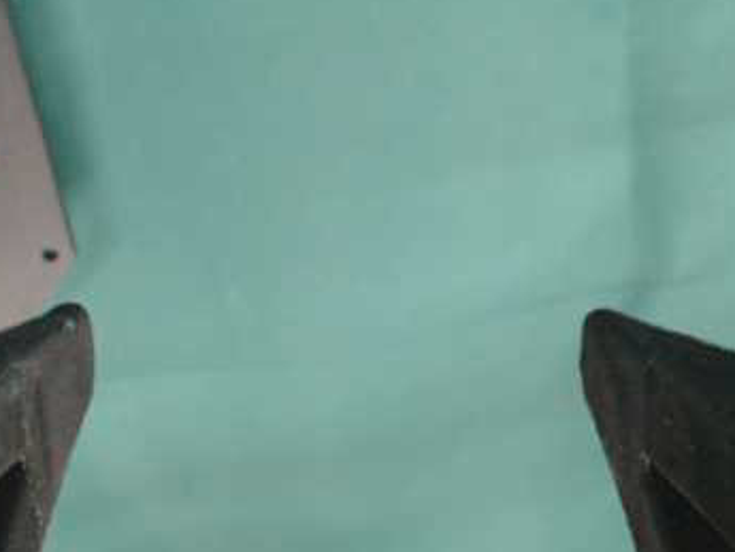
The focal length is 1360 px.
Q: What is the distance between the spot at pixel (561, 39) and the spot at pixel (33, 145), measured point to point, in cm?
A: Roughly 16.5 centimeters in a straight line.
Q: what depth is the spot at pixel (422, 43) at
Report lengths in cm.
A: It's roughly 41.9 centimeters from the lens.
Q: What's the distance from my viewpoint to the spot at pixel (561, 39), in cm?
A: It's 42.5 centimeters away.
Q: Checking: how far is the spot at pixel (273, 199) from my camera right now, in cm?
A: 43.6 centimeters.
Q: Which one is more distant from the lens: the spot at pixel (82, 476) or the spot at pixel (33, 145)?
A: The spot at pixel (82, 476) is further.
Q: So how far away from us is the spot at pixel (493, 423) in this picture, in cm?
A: The camera is 48.7 centimeters from the spot at pixel (493, 423).
